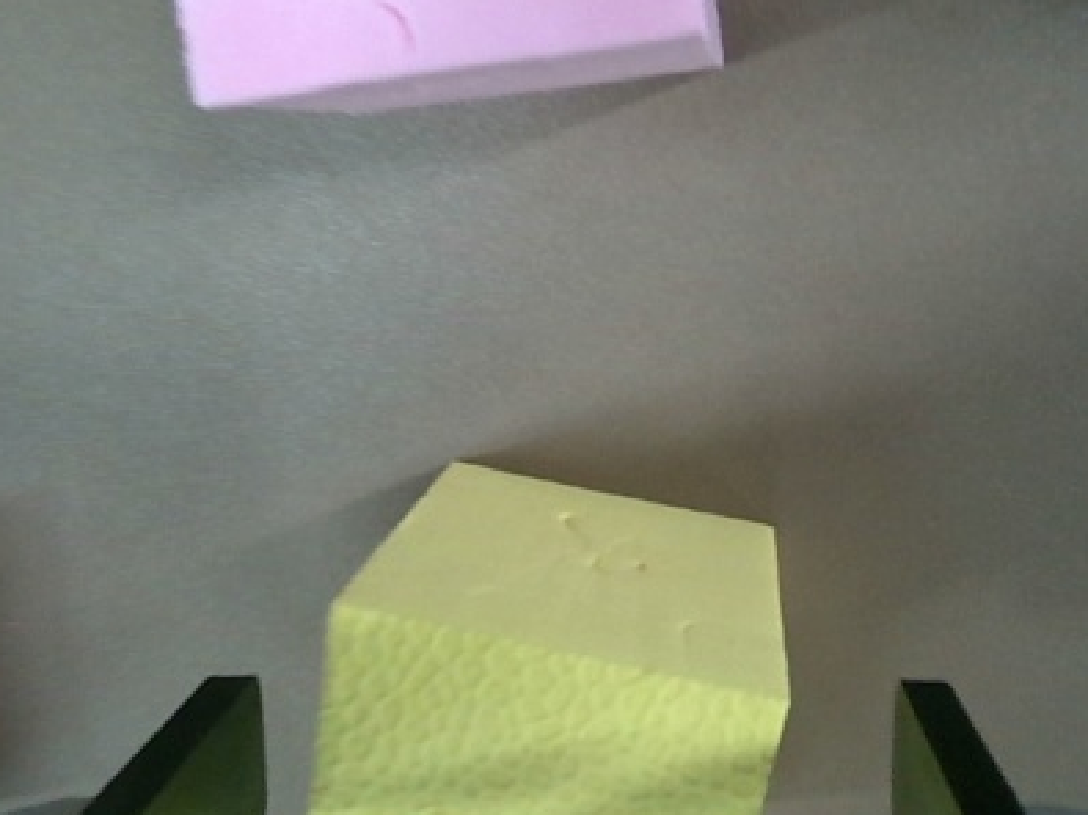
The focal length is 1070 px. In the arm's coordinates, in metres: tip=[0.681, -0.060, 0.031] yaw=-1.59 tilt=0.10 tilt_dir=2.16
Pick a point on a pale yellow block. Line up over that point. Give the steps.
Pale yellow block: at (557, 742)
Where the gripper would land: (578, 739)
Gap right in the picture: about 0.003 m
Gap up in the picture: about 0.015 m
Picture right, in the arm's axes = (cos(yaw), sin(yaw)) = (cos(-1.59), sin(-1.59)) = (-0.019, -1.000)
Picture up, in the arm's axes = (-sin(yaw), cos(yaw)) = (1.000, -0.019)
Move = gap right * picture right + gap up * picture up = 0.003 * (-0.019, -1.000) + 0.015 * (1.000, -0.019) = (0.015, -0.003) m
Target = tip + move = (0.681, -0.060) + (0.015, -0.003) = (0.696, -0.063) m
Length of the move = sqrt(0.015^2 + (-0.003)^2) = 0.015 m
Already lined up (within 0.02 m)? 0.015 < 0.02, so yes
